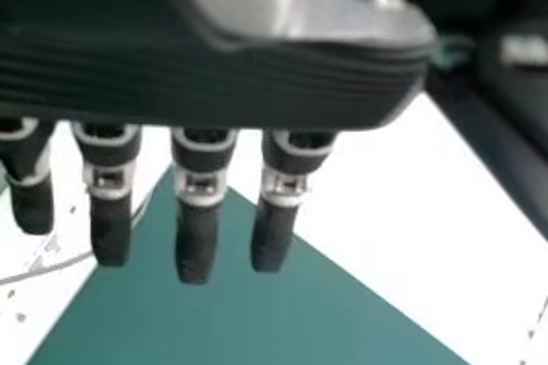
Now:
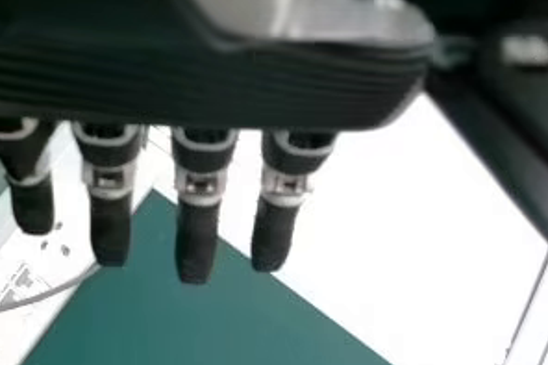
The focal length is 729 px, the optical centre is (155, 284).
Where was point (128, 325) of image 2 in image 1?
[159, 289]
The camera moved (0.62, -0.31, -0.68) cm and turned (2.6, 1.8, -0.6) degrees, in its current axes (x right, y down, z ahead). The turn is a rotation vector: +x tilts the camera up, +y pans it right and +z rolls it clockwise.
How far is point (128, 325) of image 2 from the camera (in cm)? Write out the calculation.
In image 1: (159, 289)
Lens distortion: small
Without the rotation = (159, 289) rotated by (-2.6, -1.8, 0.6) degrees = (136, 322)
Disparity in x = 136 - 128 = 8 px, too small to triangulate
Depth ≈ 63.3 cm
